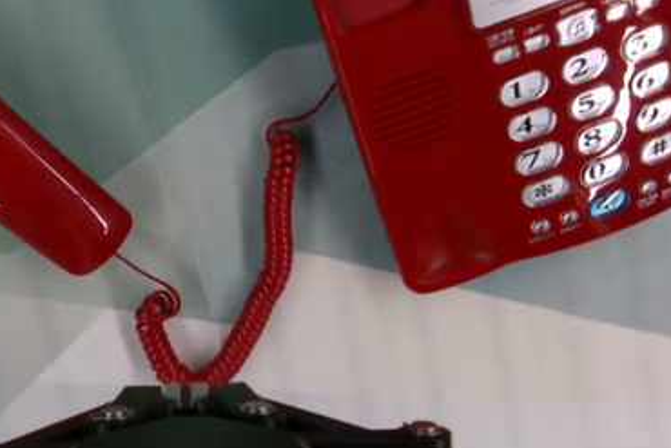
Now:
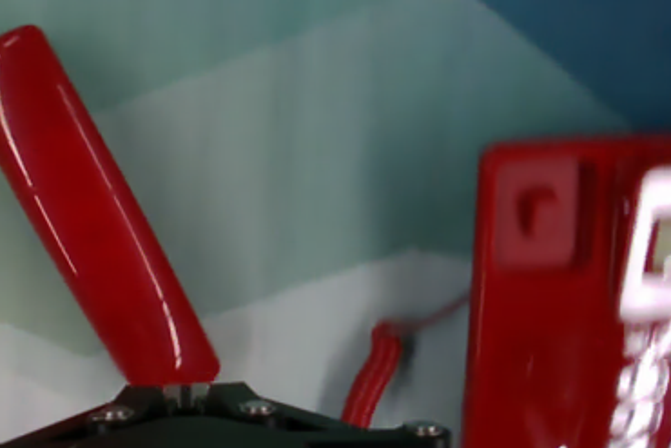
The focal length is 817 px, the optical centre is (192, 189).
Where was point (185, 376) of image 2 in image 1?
[101, 235]
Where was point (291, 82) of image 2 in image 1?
out of view
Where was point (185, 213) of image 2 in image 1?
[52, 86]
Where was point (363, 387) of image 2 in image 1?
[273, 191]
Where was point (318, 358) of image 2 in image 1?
[227, 179]
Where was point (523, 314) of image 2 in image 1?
[385, 64]
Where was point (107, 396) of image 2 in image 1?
[46, 280]
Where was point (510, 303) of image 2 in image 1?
[369, 58]
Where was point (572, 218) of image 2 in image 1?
out of view
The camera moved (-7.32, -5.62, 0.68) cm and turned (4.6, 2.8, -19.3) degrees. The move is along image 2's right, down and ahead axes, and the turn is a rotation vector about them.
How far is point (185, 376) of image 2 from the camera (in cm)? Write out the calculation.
In image 1: (101, 235)
Lens distortion: small
Corrected for the turn = (101, 235) rotated by (-4.6, -2.8, 19.3) degrees = (39, 261)
Shift in x = 39 − 185 = -146 px
Pixels from centre = 39 − 192 = -153 px
Depth = (focal length × move right − pixels from centre × move ahead) / shift = (817 × (-7.32) − (-153) × 0.68) / (-146) = (-5980.44 − (-104.04)) / (-146) = -5876.4 / (-146) = 40.2 cm
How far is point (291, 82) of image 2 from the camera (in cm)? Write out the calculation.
In image 1: out of view, so can't triangulate
Estimated depth ≈ 41.0 cm
